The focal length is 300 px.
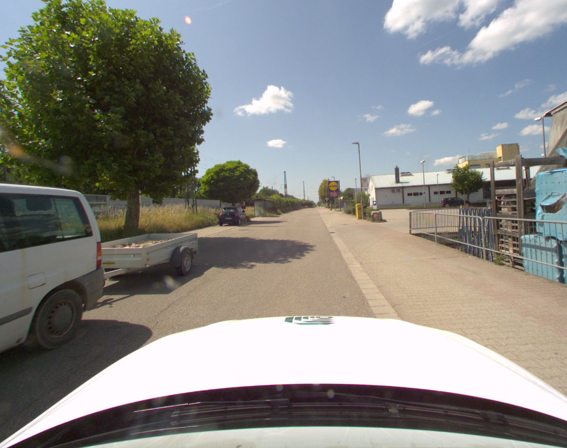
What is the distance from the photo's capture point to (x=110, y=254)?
450 centimetres

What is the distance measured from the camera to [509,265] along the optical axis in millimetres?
6112

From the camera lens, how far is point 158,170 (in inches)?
498

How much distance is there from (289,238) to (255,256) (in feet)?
14.2

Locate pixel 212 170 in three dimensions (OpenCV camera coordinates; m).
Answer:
(-6.36, -4.89, 27.41)

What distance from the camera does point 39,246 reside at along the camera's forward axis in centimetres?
335

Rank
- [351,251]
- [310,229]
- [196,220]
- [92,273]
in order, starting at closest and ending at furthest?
[92,273]
[351,251]
[310,229]
[196,220]

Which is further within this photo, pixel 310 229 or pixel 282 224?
pixel 282 224

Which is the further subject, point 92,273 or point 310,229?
point 310,229

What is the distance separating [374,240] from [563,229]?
20.8ft

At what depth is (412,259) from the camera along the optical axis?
289 inches

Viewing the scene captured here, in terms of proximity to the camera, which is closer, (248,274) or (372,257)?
(248,274)

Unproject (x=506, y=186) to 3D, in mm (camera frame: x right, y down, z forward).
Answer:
(5929, -961, 7407)

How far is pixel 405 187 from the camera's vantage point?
5661cm

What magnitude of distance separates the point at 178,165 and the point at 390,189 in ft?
165

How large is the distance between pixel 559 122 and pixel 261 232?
561 inches

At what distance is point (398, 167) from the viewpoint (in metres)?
58.5

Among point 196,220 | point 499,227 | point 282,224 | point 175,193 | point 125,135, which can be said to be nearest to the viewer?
point 499,227

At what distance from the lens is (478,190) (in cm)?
5381

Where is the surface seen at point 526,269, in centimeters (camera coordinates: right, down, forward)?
(530, 97, 617)

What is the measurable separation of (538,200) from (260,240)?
9535mm

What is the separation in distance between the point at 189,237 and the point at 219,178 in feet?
65.3

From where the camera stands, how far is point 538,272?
19.1 feet
